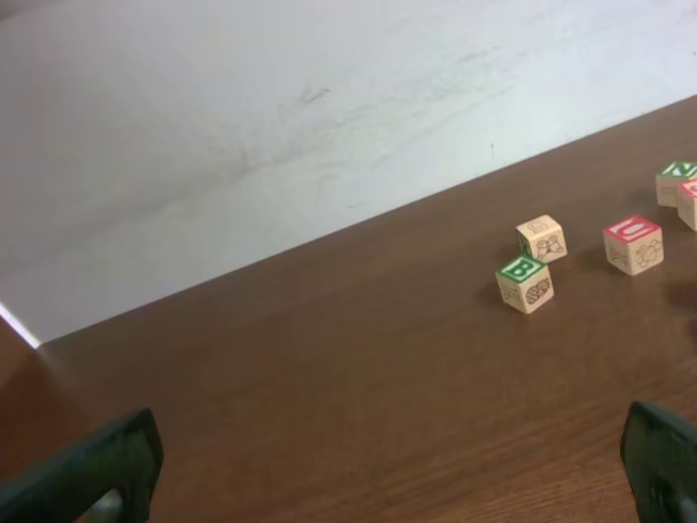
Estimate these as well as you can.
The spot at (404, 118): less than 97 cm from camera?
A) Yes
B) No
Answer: A)
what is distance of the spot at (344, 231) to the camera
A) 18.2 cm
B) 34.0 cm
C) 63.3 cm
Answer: C)
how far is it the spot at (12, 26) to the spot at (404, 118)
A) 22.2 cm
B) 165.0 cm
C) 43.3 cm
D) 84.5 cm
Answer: C)
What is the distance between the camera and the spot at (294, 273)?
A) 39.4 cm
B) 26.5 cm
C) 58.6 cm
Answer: C)
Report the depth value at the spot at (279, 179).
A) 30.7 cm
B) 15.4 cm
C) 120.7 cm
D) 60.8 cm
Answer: D)
